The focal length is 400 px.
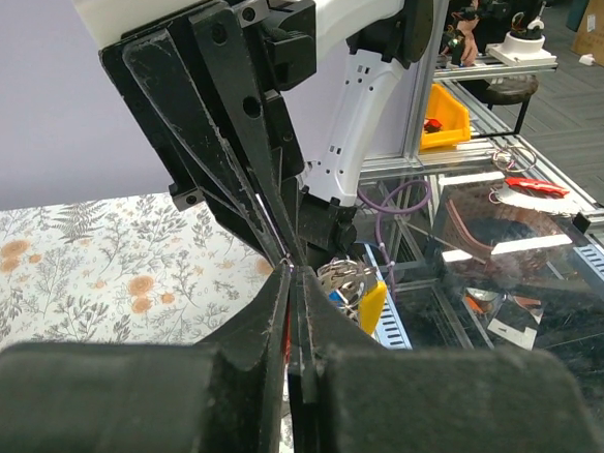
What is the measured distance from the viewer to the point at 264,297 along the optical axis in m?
0.108

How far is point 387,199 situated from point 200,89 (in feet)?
2.173

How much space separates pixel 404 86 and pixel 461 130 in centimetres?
20.5

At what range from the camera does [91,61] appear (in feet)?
2.229

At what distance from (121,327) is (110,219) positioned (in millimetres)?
262

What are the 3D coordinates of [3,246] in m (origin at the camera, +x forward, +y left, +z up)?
(0.700, 0.529, -0.036)

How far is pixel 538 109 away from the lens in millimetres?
3033

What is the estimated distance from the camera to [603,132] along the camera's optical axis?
2.742 m

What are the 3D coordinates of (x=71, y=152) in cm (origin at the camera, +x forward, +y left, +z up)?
(77.7, 45.1, 14.5)

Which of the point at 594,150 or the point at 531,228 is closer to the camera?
the point at 531,228

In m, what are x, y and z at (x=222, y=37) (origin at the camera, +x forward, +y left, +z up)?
(0.170, 0.034, 0.081)

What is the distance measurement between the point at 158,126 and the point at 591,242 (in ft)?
2.498

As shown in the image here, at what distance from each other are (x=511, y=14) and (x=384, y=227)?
97.4cm

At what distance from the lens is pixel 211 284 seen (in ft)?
2.066

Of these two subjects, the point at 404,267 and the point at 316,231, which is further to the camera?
the point at 404,267

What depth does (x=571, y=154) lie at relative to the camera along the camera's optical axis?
254.4cm

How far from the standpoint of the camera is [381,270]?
0.649 meters

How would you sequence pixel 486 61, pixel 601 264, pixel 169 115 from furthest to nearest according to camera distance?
pixel 486 61 → pixel 601 264 → pixel 169 115

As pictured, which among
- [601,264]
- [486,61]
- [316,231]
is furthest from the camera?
[486,61]

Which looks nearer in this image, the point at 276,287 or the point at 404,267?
the point at 276,287

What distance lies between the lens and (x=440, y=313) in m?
0.584

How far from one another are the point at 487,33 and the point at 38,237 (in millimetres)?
1401

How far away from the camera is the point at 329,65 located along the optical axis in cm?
77.5
